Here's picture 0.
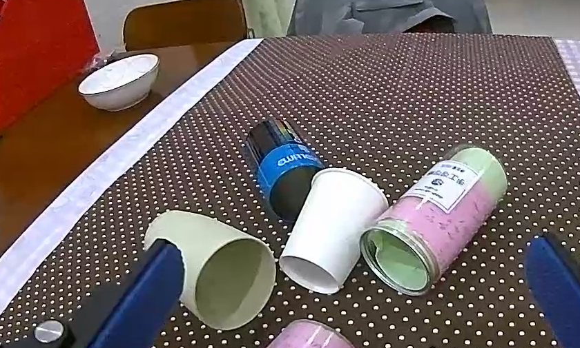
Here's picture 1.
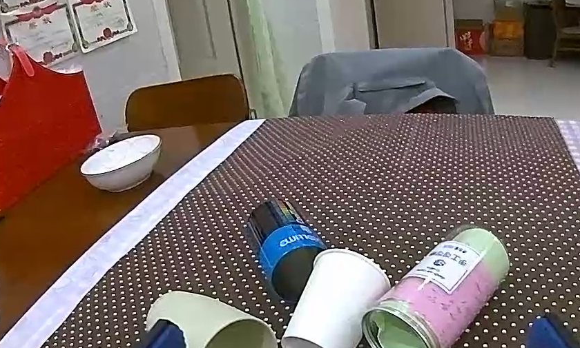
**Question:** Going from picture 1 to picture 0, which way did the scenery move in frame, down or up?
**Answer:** up

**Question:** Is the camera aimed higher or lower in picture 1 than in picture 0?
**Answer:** higher

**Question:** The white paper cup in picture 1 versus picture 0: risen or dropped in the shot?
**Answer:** dropped

